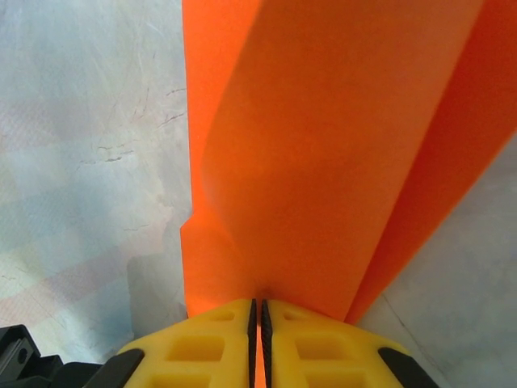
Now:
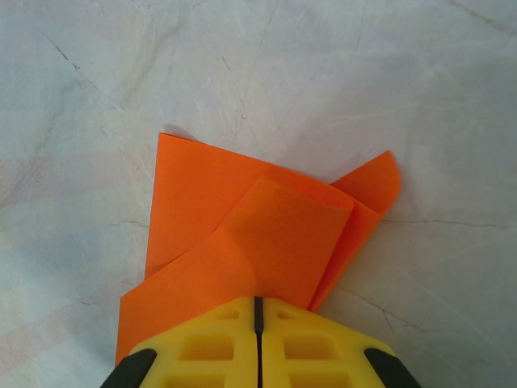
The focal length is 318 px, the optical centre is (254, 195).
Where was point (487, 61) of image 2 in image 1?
out of view
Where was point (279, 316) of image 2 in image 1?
on the gripper
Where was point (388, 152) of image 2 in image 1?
out of view
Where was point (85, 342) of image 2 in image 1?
[117, 220]
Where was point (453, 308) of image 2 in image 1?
out of view
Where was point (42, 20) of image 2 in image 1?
out of view
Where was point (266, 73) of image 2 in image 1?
out of view
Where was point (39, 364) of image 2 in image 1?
[61, 273]
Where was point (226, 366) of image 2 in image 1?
on the gripper
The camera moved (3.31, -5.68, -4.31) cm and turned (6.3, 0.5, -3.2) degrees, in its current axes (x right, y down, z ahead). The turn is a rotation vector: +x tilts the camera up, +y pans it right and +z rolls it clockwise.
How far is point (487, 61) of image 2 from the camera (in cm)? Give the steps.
In image 1: out of view, so can't triangulate
Estimated depth ≈ 5.6 cm
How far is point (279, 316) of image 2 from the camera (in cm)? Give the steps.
In image 1: it moves with the camera, so can't triangulate
Estimated depth ≈ 7.8 cm
